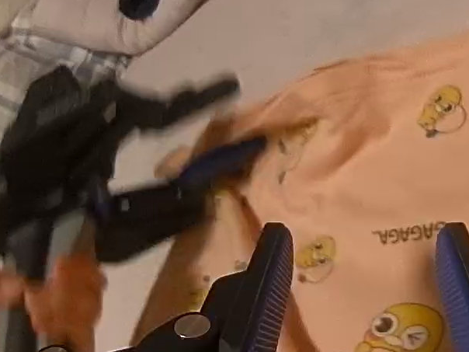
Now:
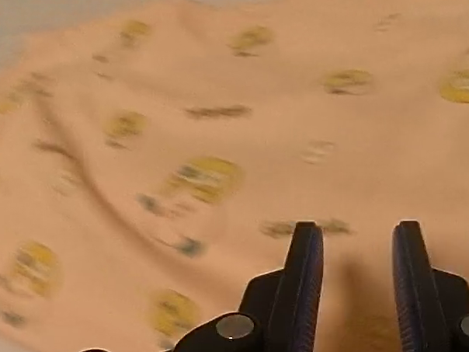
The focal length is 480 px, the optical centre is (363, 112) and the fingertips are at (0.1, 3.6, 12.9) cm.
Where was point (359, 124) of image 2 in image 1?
out of view
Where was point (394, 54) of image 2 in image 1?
out of view
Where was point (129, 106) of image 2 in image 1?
[316, 230]
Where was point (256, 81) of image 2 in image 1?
[458, 177]
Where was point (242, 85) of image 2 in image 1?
[441, 186]
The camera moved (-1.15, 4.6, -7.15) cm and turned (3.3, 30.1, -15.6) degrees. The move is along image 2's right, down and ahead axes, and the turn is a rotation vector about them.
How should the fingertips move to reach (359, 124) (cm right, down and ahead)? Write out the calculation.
Same point in image 1: out of view, so can't triangulate
Depth by eye: about 21.0 cm
Right of the camera = (x - centre x) * depth / focal length = (359 - 363) * 21.0 / 480 = -0.2 cm
Down from the camera = (y - centre y) * depth / focal length = (124 - 112) * 21.0 / 480 = 0.5 cm
Offset = (right, down, depth) - fingertips = (-0.2, 0.5, 21.0) - (0.1, 3.6, 12.9) = (-0.3, -3.1, 8.1) cm
Is that point where the fingertips would close? no
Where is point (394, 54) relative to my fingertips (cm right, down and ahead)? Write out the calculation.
Same point in image 1: out of view, so can't triangulate
Depth by eye: about 23.3 cm
Right of the camera = (x - centre x) * depth / focal length = (394 - 363) * 23.3 / 480 = 1.5 cm
Down from the camera = (y - centre y) * depth / focal length = (54 - 112) * 23.3 / 480 = -2.8 cm
Offset = (right, down, depth) - fingertips = (1.5, -2.8, 23.3) - (0.1, 3.6, 12.9) = (1.4, -6.4, 10.4) cm
Is that point where the fingertips would close? no
